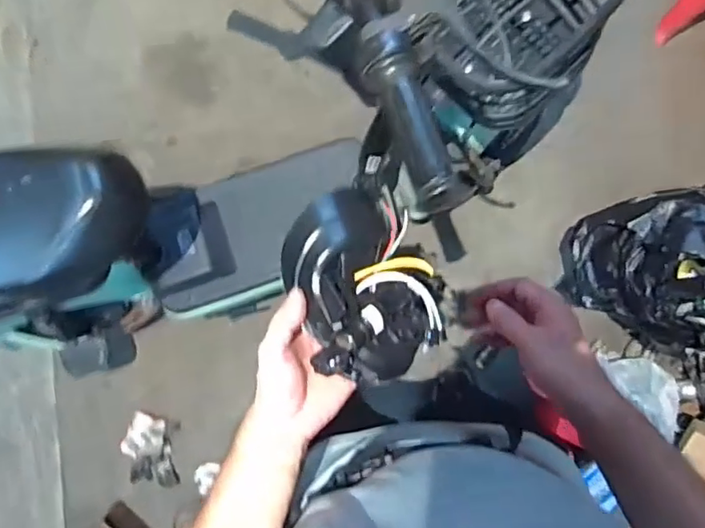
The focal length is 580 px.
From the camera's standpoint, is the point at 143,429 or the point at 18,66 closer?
the point at 143,429

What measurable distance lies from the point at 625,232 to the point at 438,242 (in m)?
0.473

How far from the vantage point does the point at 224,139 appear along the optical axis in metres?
1.577

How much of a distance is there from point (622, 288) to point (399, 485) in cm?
93.8

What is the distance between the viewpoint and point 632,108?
5.309ft

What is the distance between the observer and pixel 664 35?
1.502 metres

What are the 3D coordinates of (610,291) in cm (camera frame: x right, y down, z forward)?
(56.1, 6.0, 124.7)

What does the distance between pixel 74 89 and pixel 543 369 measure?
1640 mm

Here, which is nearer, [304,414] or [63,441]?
[304,414]

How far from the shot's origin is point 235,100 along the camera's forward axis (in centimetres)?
160.2

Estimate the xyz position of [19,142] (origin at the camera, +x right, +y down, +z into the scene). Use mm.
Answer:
(-984, -358, 1747)

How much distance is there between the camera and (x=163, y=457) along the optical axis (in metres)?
1.516

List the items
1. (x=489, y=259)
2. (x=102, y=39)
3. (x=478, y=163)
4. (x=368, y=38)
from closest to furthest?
(x=368, y=38), (x=478, y=163), (x=489, y=259), (x=102, y=39)

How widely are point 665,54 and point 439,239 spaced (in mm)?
782

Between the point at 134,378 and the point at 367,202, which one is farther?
the point at 134,378

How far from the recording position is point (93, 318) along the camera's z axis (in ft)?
4.549

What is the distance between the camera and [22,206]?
852 mm

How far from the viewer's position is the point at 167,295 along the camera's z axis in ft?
4.145

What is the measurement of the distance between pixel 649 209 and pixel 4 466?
1787 mm

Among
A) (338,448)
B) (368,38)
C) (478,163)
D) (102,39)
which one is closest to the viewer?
(368,38)

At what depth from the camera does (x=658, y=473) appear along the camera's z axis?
16.41 inches

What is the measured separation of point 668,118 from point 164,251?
4.448 ft

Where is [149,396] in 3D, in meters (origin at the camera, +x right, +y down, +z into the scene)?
(-0.548, 0.358, 1.558)
